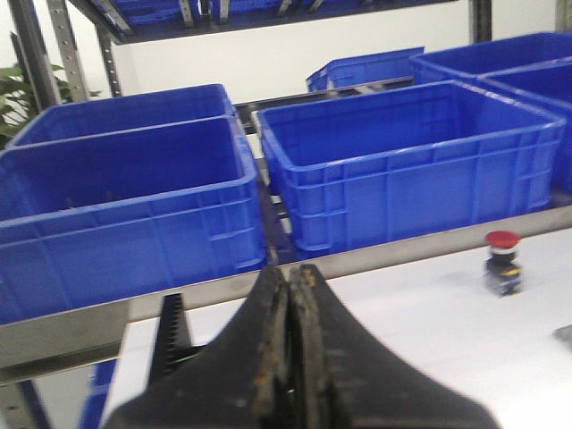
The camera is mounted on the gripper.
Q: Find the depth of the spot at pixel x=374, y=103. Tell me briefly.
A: About 90.2 cm.
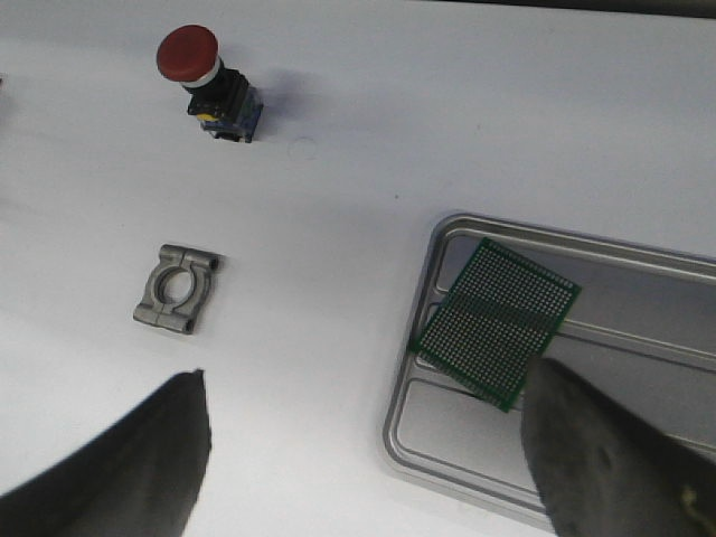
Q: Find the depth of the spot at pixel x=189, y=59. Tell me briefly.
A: About 32.5 cm.
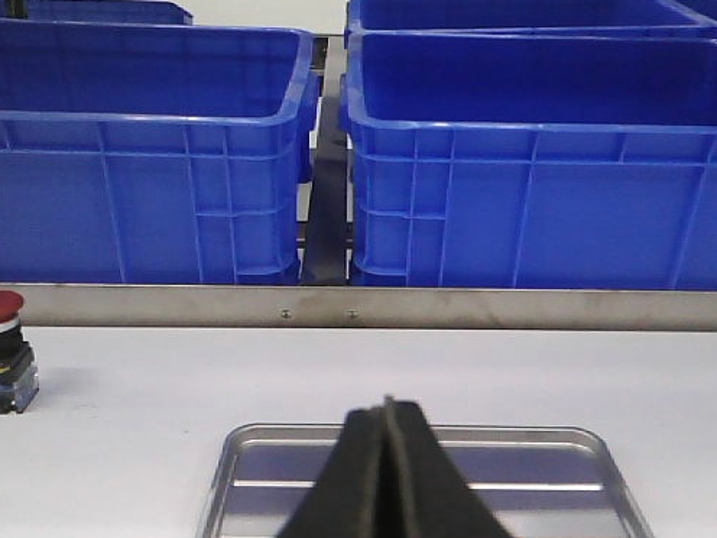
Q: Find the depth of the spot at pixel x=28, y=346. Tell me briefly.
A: About 49.5 cm.
